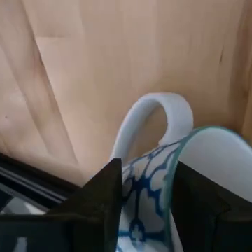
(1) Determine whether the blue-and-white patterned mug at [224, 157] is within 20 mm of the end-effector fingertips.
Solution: nope
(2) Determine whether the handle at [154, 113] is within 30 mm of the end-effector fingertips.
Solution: nope
